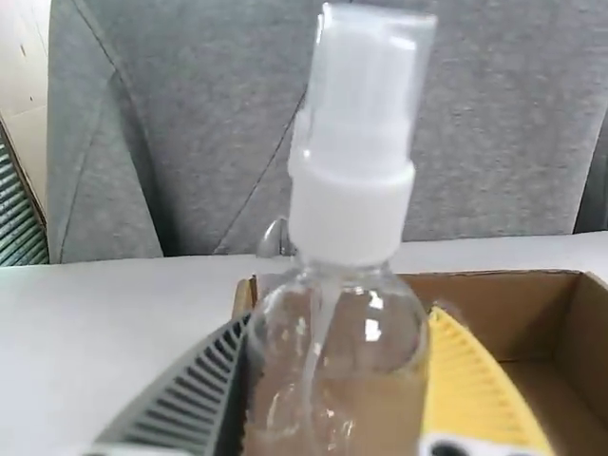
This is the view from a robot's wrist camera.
Can you tell me whether the surface at (192, 315) or the surface at (590, 152) is closer to the camera?
Answer: The surface at (192, 315)
Is distance camera to the surface at (149, 46) smaller than 0.11 metres? Reply YES or NO.
Answer: NO
Work out how far the surface at (119, 113) is from the surface at (223, 381).
Answer: 0.218 metres
quick check: the surface at (223, 381) or the surface at (80, 184) closer to cam?
Answer: The surface at (223, 381)
depth of the surface at (268, 149)
Answer: 0.270 metres
What's the distance to the surface at (119, 113) from the camera position?
Answer: 0.259 metres
Taking depth into account, what's the distance between the surface at (192, 315) and the surface at (268, 149)?
Answer: 0.111 metres
